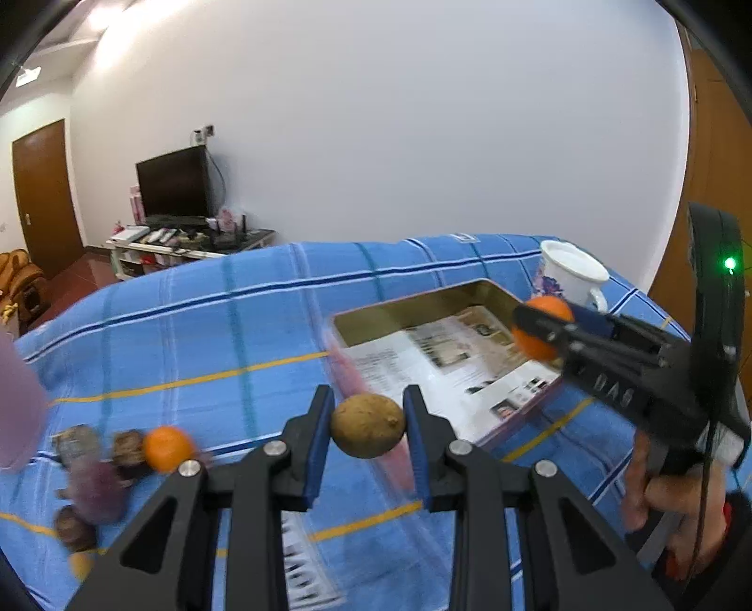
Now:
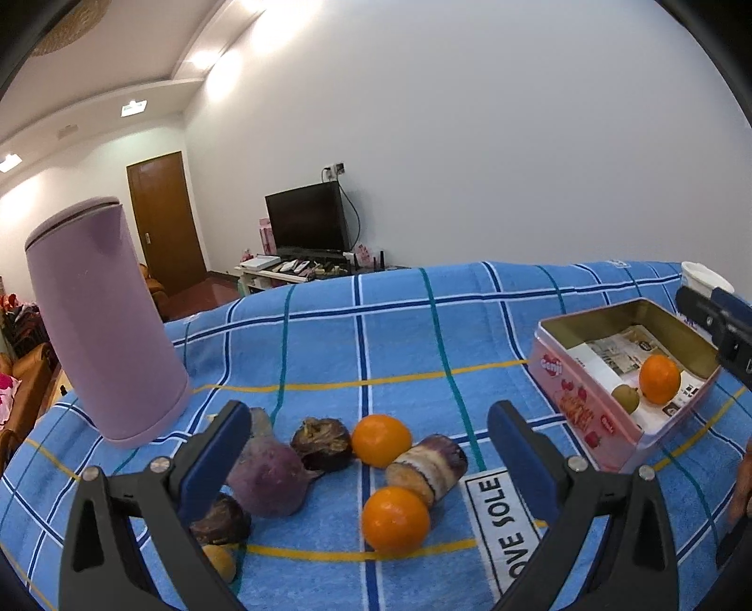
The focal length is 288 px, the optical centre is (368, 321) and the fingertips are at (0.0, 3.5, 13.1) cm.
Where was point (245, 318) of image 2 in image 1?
[79, 327]
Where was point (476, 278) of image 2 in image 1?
[280, 264]
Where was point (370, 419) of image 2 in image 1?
[160, 430]
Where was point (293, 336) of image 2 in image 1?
[115, 342]
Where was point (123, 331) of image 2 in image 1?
out of view
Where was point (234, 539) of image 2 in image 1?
[90, 545]
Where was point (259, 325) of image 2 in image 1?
[88, 333]
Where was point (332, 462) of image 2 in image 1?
[138, 472]
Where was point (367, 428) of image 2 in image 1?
[157, 440]
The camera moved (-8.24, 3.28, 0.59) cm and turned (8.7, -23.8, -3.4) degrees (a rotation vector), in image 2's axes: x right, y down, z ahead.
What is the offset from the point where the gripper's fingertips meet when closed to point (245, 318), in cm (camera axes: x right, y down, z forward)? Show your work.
Match in image 1: (79, 327)
Lens distortion: too large to triangulate
Estimated depth ≈ 31.1 cm
Right of the camera ≈ -14.1 cm
Down from the camera ≈ -0.3 cm
Offset = (right, down, depth) - fingertips = (-14.1, -0.3, 31.1) - (0.0, 3.5, 13.1) = (-14.1, -3.8, 18.0) cm
Between the fingers? no
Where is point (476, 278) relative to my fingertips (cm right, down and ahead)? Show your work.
Match in image 1: (280, 264)
Lens distortion: too large to triangulate
Estimated depth ≈ 30.6 cm
Right of the camera ≈ 12.2 cm
Down from the camera ≈ -4.9 cm
Offset = (right, down, depth) - fingertips = (12.2, -4.9, 30.6) - (0.0, 3.5, 13.1) = (12.2, -8.4, 17.5) cm
Between the fingers? no
